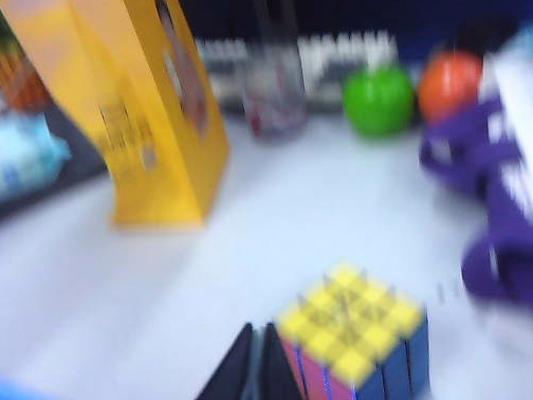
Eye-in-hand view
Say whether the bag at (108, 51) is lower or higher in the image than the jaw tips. higher
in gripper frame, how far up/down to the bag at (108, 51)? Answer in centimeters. 5.0 centimeters down
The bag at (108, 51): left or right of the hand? left
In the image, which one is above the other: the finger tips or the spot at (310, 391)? the finger tips
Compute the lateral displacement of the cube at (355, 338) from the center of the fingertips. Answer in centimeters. 3.3 centimeters right
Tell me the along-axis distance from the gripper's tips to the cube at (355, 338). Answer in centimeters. 8.9 centimeters
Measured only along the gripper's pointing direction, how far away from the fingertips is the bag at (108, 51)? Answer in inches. 11.2 inches
